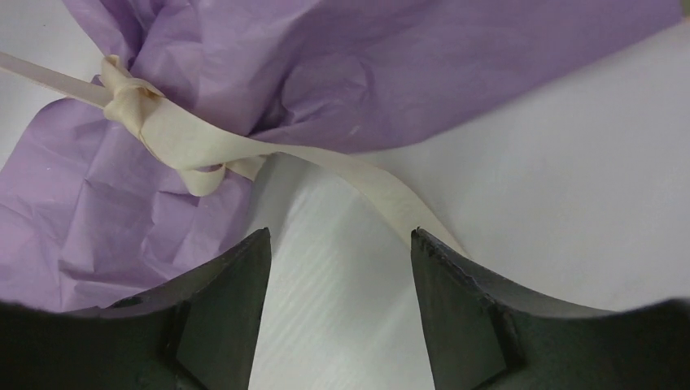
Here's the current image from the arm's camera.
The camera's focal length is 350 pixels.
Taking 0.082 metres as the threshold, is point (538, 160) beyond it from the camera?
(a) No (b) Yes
b
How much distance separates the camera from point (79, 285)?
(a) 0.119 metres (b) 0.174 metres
b
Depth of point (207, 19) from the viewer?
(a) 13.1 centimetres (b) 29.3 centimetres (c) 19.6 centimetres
a
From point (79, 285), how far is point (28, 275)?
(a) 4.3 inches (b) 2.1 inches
b
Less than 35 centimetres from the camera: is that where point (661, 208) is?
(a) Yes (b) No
a
